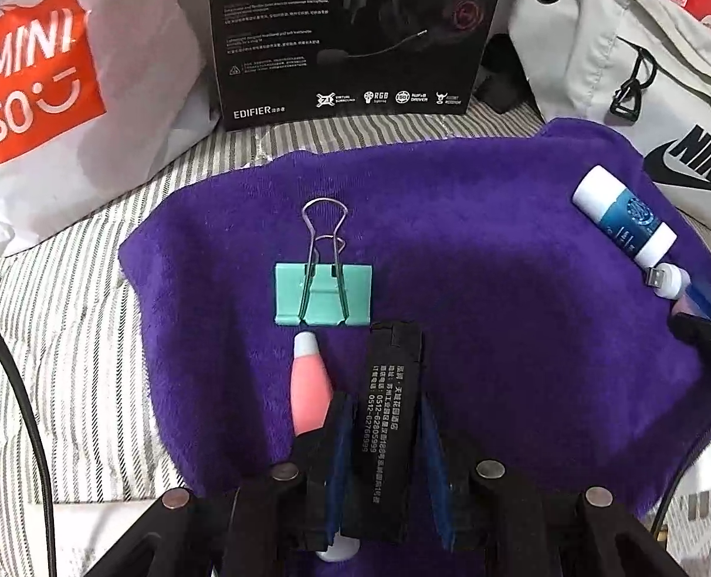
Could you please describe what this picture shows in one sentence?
A gripper reaches over a purple towel on a striped fabric surface, with a binder clip, a pink and white item and a blue and white tube on the towel, and bags and a box behind it.
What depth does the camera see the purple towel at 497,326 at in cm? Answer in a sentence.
From where the picture was taken, the purple towel at 497,326 is about 16.1 centimeters away.
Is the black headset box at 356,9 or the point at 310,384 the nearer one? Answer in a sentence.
Looking at the black headset box at 356,9 and the point at 310,384, what sits nearer the lens is the point at 310,384.
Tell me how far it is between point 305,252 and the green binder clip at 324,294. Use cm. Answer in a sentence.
Between point 305,252 and the green binder clip at 324,294, the distance is 3.6 centimeters.
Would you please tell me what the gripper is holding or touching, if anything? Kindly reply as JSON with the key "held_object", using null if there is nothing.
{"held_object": "slim black box or packet with Chinese text and phone numbers printed on it"}
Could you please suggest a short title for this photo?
Gripper at work over a purple towel
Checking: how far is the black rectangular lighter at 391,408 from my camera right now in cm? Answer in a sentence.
Measured from the camera, the black rectangular lighter at 391,408 is 11.5 centimeters away.
